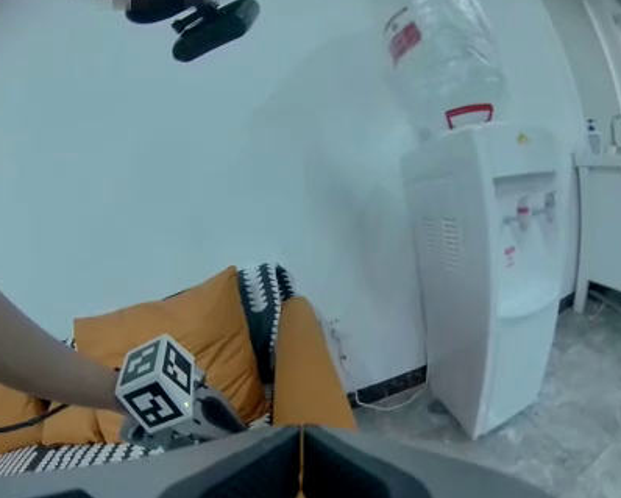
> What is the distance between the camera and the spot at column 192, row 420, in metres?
0.22 m.
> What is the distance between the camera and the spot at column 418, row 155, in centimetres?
55 cm.
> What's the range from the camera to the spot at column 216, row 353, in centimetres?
44 cm.
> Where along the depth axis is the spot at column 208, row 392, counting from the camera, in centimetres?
29 cm.
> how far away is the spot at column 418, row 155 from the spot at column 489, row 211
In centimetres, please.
23 cm.
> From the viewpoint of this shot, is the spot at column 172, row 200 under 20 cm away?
No.
